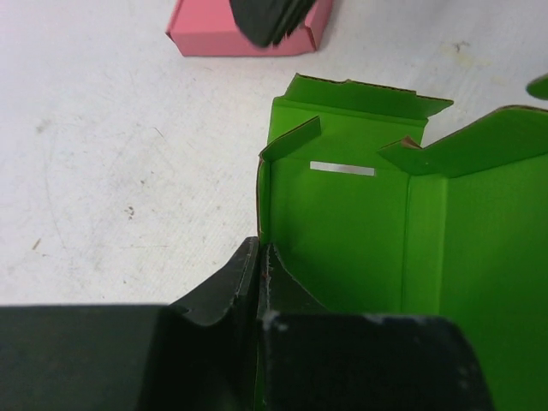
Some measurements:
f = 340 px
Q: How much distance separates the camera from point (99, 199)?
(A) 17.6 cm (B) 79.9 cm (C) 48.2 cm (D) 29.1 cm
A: (D) 29.1 cm
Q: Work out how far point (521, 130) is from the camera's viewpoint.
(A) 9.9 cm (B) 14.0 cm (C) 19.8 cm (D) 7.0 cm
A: (A) 9.9 cm
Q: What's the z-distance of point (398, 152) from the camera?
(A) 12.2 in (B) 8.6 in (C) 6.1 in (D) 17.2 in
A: (C) 6.1 in
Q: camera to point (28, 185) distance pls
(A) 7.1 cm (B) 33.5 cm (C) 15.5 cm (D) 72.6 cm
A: (B) 33.5 cm
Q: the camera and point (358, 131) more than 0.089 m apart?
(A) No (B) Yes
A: (B) Yes
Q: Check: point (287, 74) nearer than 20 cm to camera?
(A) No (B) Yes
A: (A) No
